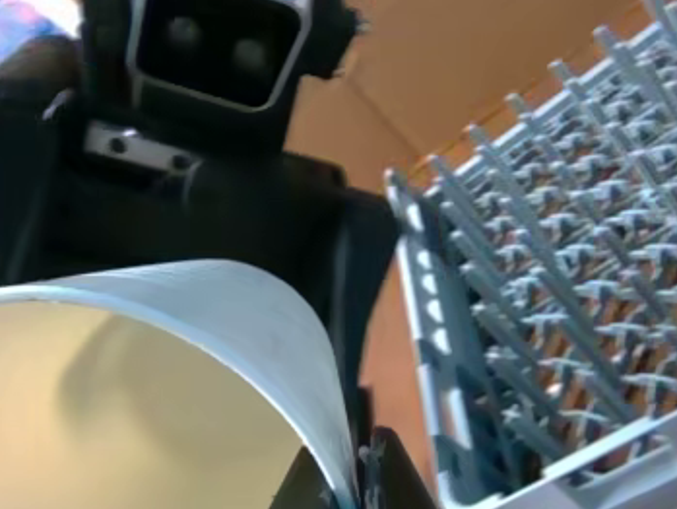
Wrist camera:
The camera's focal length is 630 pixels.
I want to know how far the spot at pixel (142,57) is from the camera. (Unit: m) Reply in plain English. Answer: The camera's distance to the spot at pixel (142,57) comes out to 0.173 metres.
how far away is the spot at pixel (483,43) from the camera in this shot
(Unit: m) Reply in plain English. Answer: Looking through the camera, the spot at pixel (483,43) is about 0.821 metres away.
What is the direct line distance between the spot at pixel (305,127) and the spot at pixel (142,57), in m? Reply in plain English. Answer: The direct distance between the spot at pixel (305,127) and the spot at pixel (142,57) works out to 0.722 metres.
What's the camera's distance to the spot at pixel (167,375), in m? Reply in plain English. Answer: The estimated depth of the spot at pixel (167,375) from the camera is 0.126 metres.
